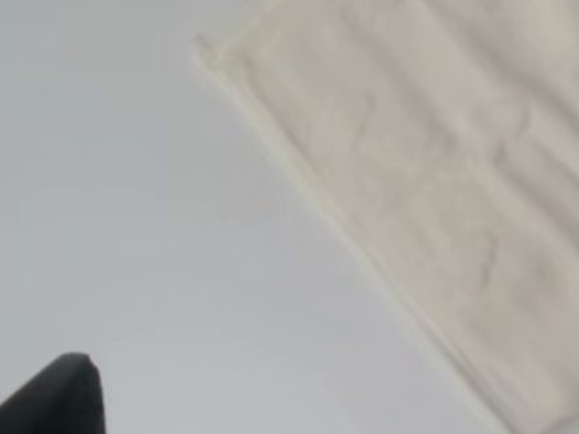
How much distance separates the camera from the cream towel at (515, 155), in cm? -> ~35.9 centimetres
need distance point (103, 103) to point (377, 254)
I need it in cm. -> ~16.6 centimetres
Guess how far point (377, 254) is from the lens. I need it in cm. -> ~37.8 centimetres
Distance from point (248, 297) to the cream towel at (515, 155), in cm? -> ~14.3 centimetres
